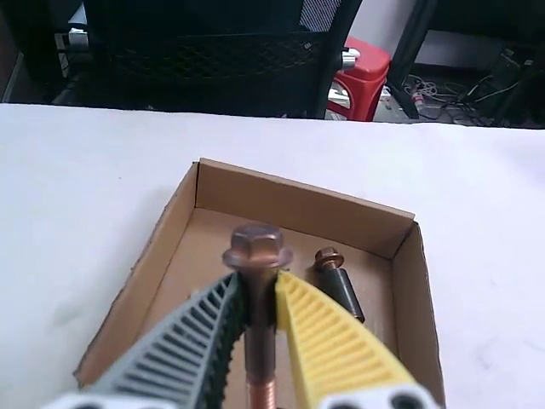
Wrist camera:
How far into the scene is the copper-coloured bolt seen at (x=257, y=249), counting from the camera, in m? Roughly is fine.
0.12
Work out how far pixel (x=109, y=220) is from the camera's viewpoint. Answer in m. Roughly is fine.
0.27
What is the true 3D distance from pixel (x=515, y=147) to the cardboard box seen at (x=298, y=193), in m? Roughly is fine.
0.29
